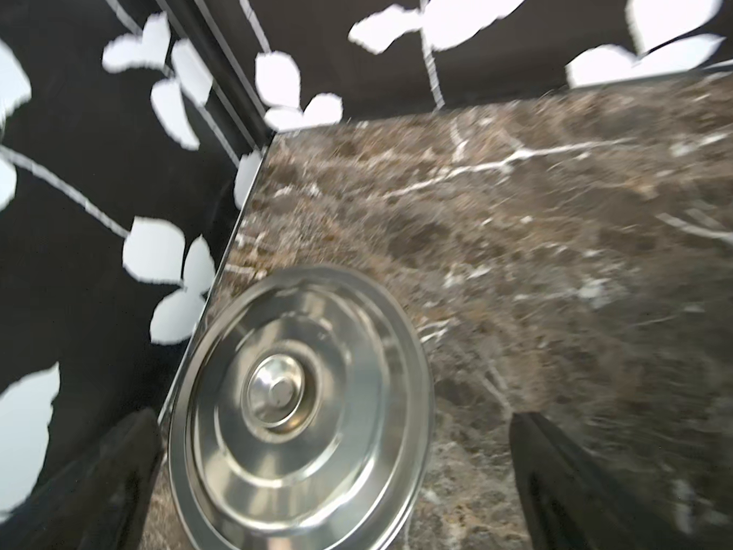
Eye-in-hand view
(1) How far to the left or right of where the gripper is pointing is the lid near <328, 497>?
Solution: 3 mm left.
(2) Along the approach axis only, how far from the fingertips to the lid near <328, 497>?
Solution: Roughly 101 mm.
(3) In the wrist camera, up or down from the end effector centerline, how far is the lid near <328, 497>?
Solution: 222 mm down.
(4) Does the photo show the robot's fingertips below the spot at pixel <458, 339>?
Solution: Yes.
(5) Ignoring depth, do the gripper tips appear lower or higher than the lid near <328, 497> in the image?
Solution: Higher.
